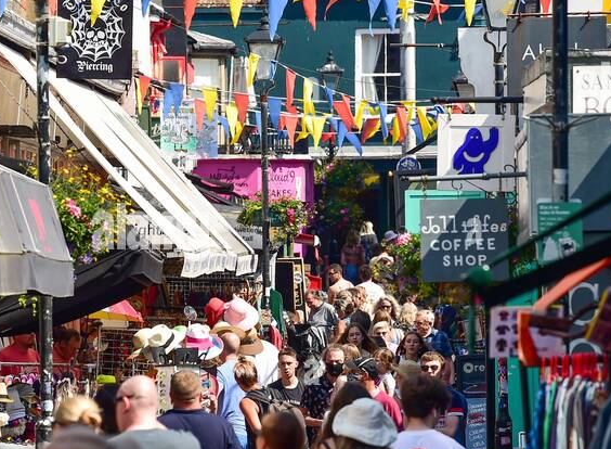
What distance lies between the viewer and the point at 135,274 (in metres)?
19.4

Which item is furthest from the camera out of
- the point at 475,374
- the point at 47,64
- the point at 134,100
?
the point at 134,100

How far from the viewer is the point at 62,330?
68.8 feet

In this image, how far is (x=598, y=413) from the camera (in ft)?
29.0

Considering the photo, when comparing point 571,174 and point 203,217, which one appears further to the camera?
point 203,217

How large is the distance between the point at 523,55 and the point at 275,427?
18262 millimetres

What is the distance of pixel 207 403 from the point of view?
16.5 m

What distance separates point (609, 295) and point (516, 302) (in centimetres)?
1230

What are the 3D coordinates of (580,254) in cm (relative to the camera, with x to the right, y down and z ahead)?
(99, 11, 672)

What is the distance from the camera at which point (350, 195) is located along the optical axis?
174 ft

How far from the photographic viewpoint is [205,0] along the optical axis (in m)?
56.8

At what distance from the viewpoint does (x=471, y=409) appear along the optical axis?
19665 millimetres

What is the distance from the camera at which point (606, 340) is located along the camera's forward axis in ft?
26.4

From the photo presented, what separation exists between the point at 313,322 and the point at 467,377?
7.28 m

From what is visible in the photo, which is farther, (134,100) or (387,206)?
(387,206)

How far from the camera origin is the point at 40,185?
621 inches

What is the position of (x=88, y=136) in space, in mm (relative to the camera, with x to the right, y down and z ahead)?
(-3093, -1263, 26058)

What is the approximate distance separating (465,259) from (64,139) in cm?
1214

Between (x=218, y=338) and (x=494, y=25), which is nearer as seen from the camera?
(x=218, y=338)

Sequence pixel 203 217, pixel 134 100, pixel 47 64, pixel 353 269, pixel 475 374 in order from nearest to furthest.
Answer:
pixel 47 64
pixel 475 374
pixel 203 217
pixel 134 100
pixel 353 269

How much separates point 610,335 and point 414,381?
2.65 metres

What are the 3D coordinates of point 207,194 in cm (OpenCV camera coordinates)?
(-195, -60, 3663)

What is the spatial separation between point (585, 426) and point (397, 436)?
137 cm
